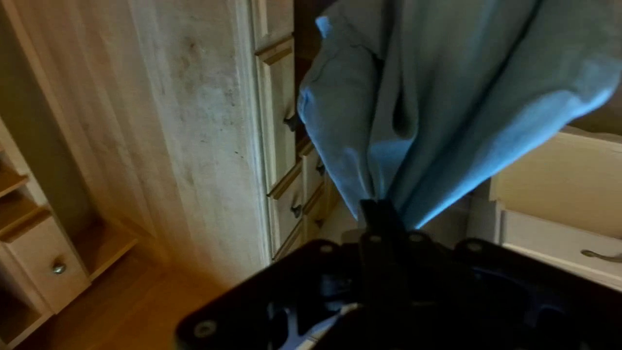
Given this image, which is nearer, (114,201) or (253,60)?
(253,60)

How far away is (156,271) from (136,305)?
9.5 cm

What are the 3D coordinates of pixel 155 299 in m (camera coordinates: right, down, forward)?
(-0.360, 0.276, 0.809)

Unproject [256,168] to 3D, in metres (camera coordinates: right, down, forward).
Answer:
(-0.096, -0.015, 0.596)

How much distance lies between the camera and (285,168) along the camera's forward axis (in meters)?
0.691

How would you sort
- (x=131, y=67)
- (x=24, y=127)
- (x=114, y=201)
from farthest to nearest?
(x=114, y=201) > (x=24, y=127) > (x=131, y=67)

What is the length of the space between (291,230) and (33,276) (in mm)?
489

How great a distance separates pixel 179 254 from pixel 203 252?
9.1 cm

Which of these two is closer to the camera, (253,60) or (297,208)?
(253,60)

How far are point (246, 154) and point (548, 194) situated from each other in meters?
0.936

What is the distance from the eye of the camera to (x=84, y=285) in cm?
75.4

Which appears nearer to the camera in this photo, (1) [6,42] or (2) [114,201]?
(1) [6,42]

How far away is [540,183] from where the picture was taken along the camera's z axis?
1.046 m

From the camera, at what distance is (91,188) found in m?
0.861

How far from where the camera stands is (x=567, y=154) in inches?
38.36

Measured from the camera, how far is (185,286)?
843mm

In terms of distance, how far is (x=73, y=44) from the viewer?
2.010 feet

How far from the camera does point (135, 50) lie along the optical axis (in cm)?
56.0

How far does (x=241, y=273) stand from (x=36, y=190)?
411 mm

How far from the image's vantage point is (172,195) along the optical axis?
73.2cm

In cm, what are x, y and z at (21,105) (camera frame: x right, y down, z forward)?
(-55.3, -13.6, 67.5)

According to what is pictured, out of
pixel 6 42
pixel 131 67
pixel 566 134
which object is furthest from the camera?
pixel 566 134

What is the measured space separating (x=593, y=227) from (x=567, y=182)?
170mm
